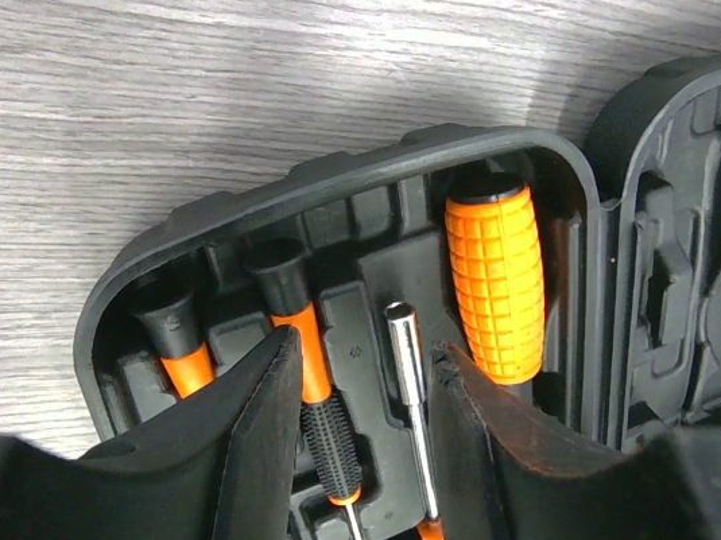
[request] From the camera's viewpoint, is pixel (194, 39) closer in than pixel (515, 101)?
[reply] Yep
[request] Find the distance between pixel (515, 101) and pixel (159, 233). I need it in mm.
[reply] 110
[request] How far off is pixel (68, 65) from pixel (341, 385), in mm?
[reply] 107
[request] For this image, determine the depth of pixel (65, 410). I need it in mm.
[reply] 171
